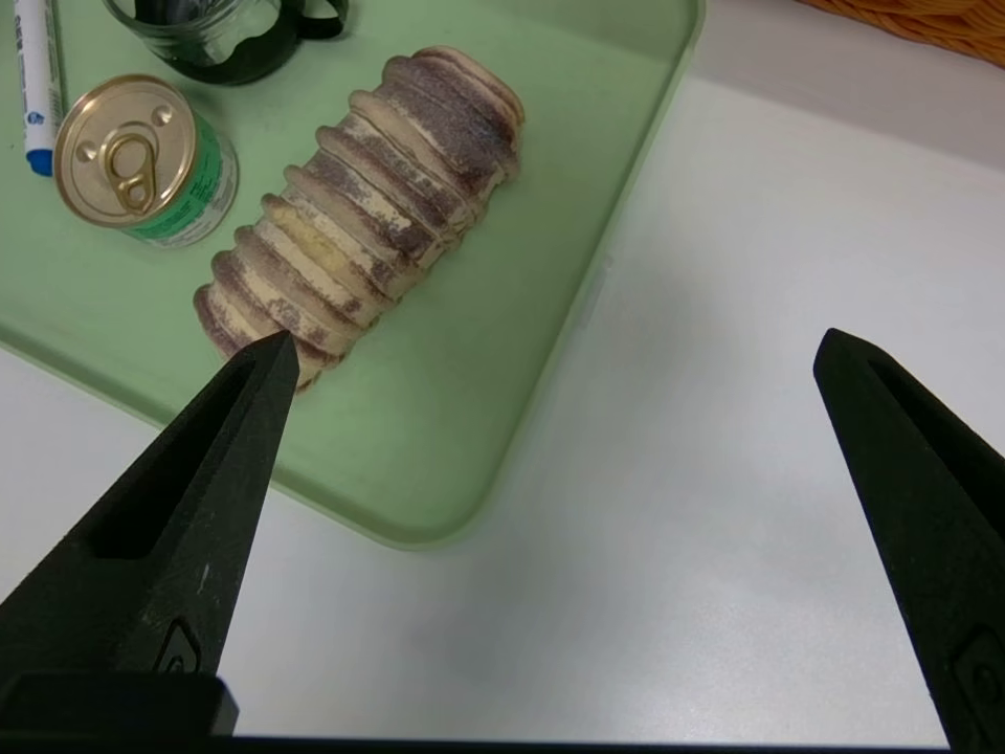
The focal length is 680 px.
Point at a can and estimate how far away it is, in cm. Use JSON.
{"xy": [142, 158], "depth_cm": 27.9}
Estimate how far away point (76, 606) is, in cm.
6.6
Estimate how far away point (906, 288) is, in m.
0.256
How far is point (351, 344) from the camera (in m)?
0.275
